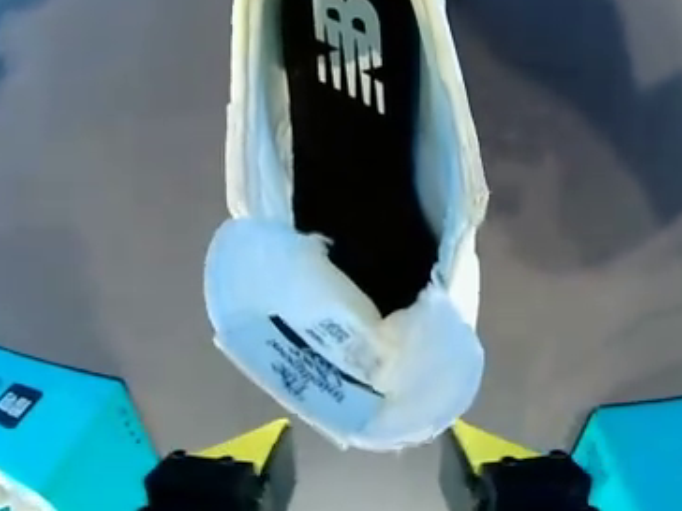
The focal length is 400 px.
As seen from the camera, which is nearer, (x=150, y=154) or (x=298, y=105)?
(x=298, y=105)

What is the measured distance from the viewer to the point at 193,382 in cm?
29.5

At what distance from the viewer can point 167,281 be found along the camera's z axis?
262 millimetres

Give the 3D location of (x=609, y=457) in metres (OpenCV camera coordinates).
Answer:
(0.196, 0.148, 0.214)

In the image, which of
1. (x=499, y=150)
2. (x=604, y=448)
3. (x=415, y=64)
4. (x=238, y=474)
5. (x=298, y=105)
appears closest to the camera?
(x=238, y=474)

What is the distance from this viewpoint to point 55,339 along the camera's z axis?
1.013 ft

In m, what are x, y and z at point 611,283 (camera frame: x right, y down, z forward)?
(0.179, 0.017, 0.219)

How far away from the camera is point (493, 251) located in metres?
0.22

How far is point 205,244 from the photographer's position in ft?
0.81

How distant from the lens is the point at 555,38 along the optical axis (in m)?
0.17

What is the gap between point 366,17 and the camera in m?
0.15

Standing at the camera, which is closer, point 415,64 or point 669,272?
point 415,64

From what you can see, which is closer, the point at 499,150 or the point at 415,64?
the point at 415,64

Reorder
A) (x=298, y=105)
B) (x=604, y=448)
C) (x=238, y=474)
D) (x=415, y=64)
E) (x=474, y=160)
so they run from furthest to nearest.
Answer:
(x=604, y=448)
(x=298, y=105)
(x=415, y=64)
(x=474, y=160)
(x=238, y=474)

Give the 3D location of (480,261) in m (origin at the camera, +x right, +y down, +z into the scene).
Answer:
(0.083, 0.003, 0.227)

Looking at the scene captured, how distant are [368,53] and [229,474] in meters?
0.16

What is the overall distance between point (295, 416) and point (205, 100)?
0.781 feet

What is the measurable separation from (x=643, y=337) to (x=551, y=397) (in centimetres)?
8.7

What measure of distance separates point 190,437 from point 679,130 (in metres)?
0.46

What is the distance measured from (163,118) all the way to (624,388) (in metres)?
0.39

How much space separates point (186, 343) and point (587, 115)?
312mm

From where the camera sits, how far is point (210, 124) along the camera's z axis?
217 millimetres

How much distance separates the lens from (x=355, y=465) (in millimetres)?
308
